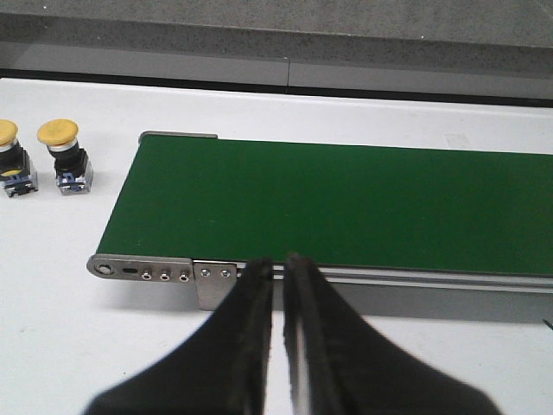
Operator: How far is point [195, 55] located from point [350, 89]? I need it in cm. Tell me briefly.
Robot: ~22.5 centimeters
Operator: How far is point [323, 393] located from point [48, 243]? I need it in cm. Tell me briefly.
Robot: ~41.9 centimeters
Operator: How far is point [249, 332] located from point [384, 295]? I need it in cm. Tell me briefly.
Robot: ~34.3 centimeters
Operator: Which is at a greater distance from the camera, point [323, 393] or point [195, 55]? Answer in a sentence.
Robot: Point [195, 55] is further away.
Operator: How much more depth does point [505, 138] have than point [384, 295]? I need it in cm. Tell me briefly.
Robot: About 17.2 centimeters.
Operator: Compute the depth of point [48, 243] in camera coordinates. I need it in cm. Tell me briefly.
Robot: 41.6 centimeters from the camera.
